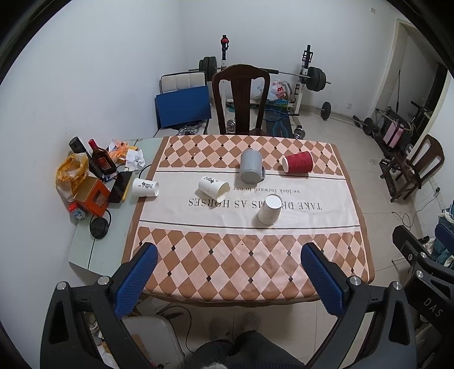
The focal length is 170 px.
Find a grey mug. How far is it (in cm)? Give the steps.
Location: (251, 169)
Endpoints: (252, 148), (252, 184)
Size in pixels = 184 - 148 = 36 px
Actual size: about 13.0 cm
Distance from the camera = focal length * actual size / size in pixels = 170 * 13.0 / 36 = 61.4 cm
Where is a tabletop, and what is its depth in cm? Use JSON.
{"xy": [216, 272], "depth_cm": 46.2}
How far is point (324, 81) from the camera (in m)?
1.499
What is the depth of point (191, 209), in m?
0.580
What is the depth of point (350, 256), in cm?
46.3
